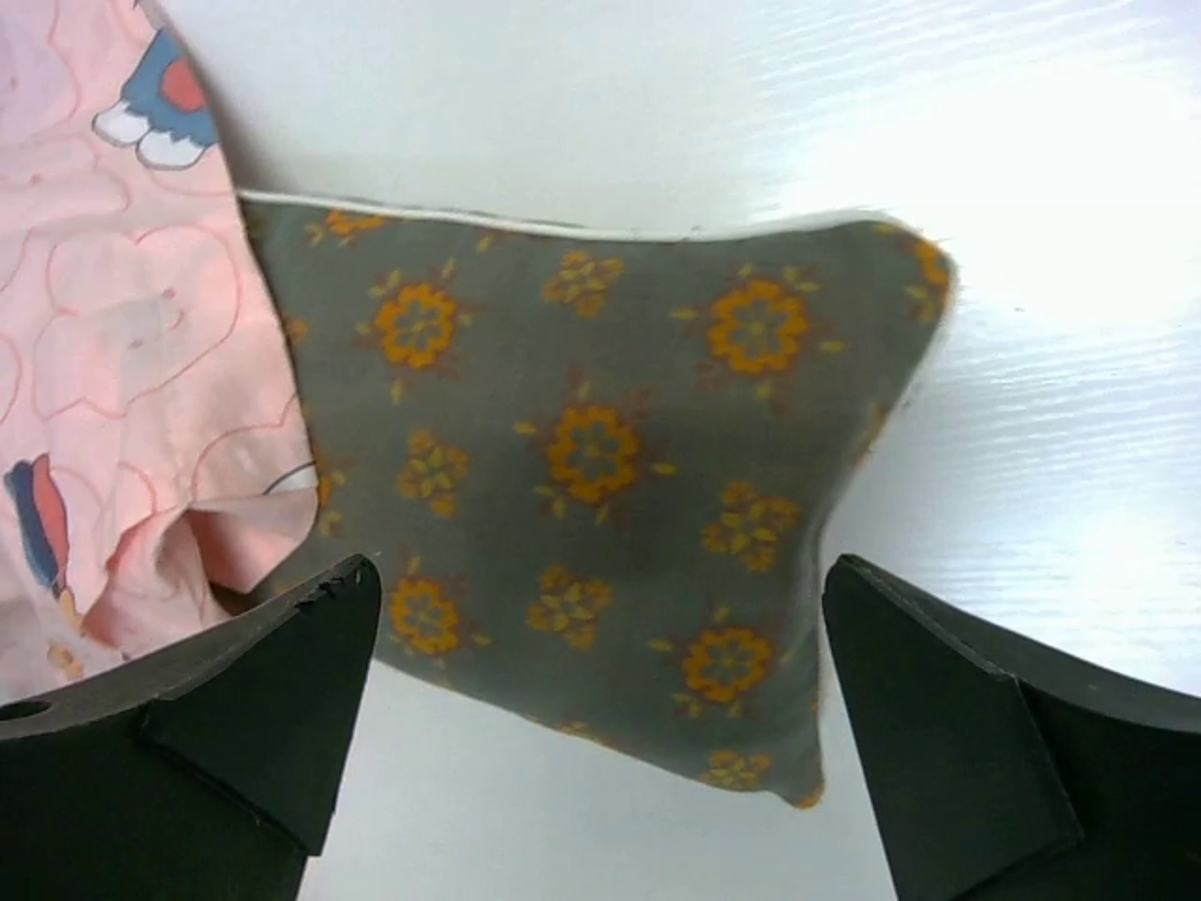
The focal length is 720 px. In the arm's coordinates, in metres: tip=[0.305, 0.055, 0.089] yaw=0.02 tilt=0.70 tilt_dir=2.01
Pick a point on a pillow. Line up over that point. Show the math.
Pillow: pixel (590, 449)
Where the gripper would land: (650, 526)
Offset right in the image ~ -0.016 m
Offset up in the image ~ 0.019 m
Image right, in the arm's axes = (cos(yaw), sin(yaw)) = (cos(0.02), sin(0.02)) = (1.000, 0.020)
Image up, in the arm's axes = (-sin(yaw), cos(yaw)) = (-0.020, 1.000)
Move = offset right * image right + offset up * image up = -0.016 * (1.000, 0.020) + 0.019 * (-0.020, 1.000) = (-0.016, 0.019) m
New position = tip + move = (0.305, 0.055) + (-0.016, 0.019) = (0.289, 0.074) m
Distance to move = sqrt((-0.016)**2 + 0.019**2) = 0.025 m
Already lined up (within 0.02 m)? 0.025 >= 0.02, so no
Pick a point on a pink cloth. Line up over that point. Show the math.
Pink cloth: pixel (156, 460)
Where the gripper would land: (650, 526)
Offset right in the image ~ -0.128 m
Offset up in the image ~ 0.017 m
Image right, in the arm's axes = (cos(yaw), sin(yaw)) = (cos(0.02), sin(0.02)) = (1.000, 0.020)
Image up, in the arm's axes = (-sin(yaw), cos(yaw)) = (-0.020, 1.000)
Move = offset right * image right + offset up * image up = -0.128 * (1.000, 0.020) + 0.017 * (-0.020, 1.000) = (-0.128, 0.014) m
New position = tip + move = (0.305, 0.055) + (-0.128, 0.014) = (0.177, 0.069) m
Distance to move = sqrt((-0.128)**2 + 0.014**2) = 0.129 m
Already lined up (within 0.02 m)? 0.129 >= 0.02, so no
